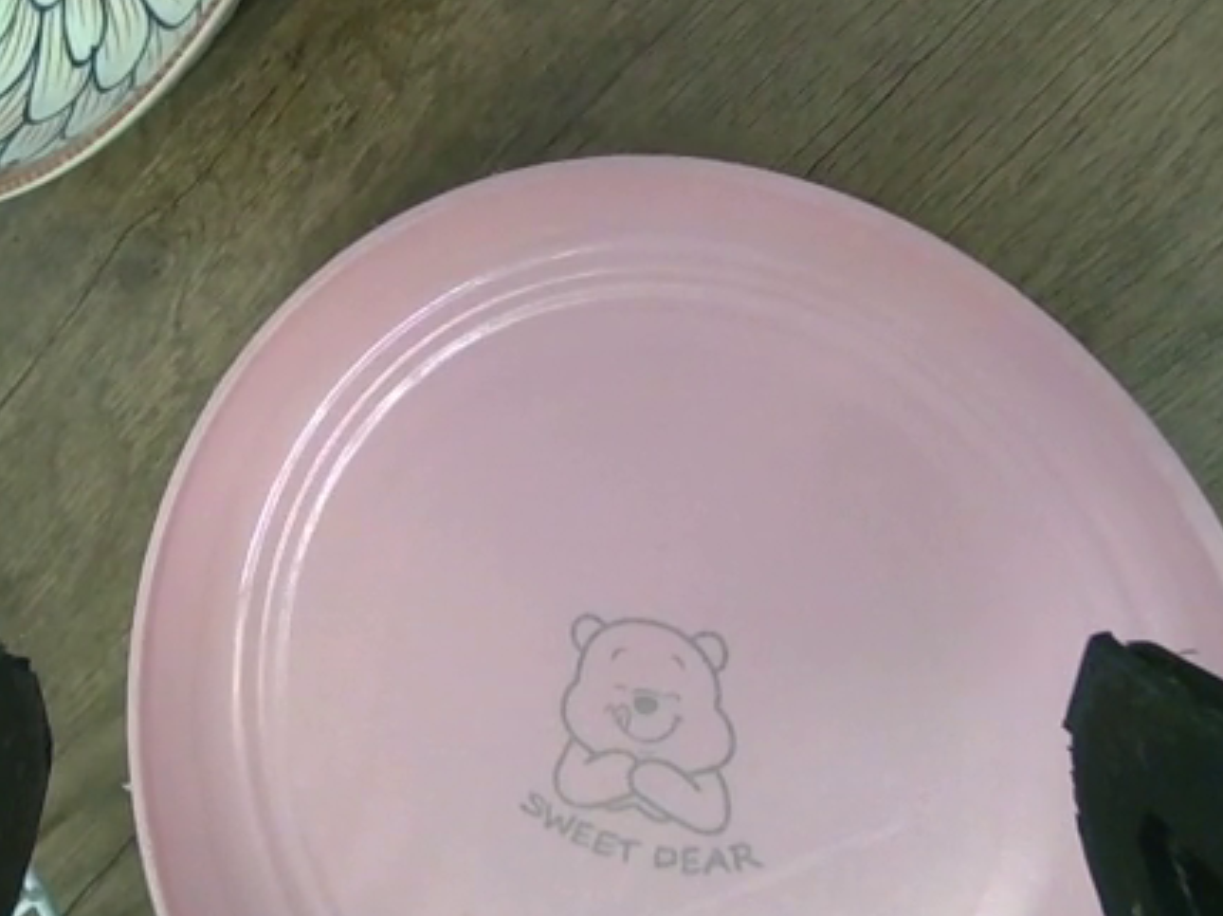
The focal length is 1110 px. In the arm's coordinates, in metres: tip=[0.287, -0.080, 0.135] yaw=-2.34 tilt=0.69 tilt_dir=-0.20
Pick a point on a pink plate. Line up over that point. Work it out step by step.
Pink plate: at (641, 553)
Going straight down, the gripper lands at: (807, 579)
Error right in the picture ≈ -0.030 m
Error up in the picture ≈ 0.003 m
Picture right, in the arm's axes = (cos(yaw), sin(yaw)) = (cos(-2.34), sin(-2.34)) = (-0.696, -0.718)
Picture up, in the arm's axes = (-sin(yaw), cos(yaw)) = (0.718, -0.696)
Move = error right × picture right + error up × picture up = -0.030 × (-0.696, -0.718) + 0.003 × (0.718, -0.696) = (0.023, 0.019) m
Target = tip + move = (0.287, -0.080) + (0.023, 0.019) = (0.310, -0.061) m
Length of the move = √(0.023² + 0.019²) = 0.030 m
Lined up before moving (within 0.02 m)? 0.030 ≥ 0.02, so no
